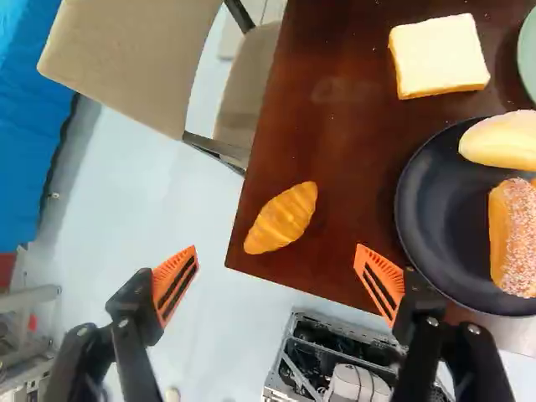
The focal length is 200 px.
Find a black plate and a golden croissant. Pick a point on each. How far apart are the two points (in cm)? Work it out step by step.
Black plate: at (428, 227), depth ≈ 27.2 cm
Golden croissant: at (282, 219), depth ≈ 28.0 cm
Offset in the image plane ≈ 19.9 cm
Depth offset = 28.0 - 27.2 = 0.8 cm
Distance = sqrt(offset in the image plane^2 + depth offset^2) = sqrt(19.9^2 + 0.8^2) = 19.9 cm
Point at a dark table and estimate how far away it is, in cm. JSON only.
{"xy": [336, 143], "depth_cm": 31.6}
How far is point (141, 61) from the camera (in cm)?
41.1
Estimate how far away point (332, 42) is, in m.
0.329
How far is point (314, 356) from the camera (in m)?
0.719
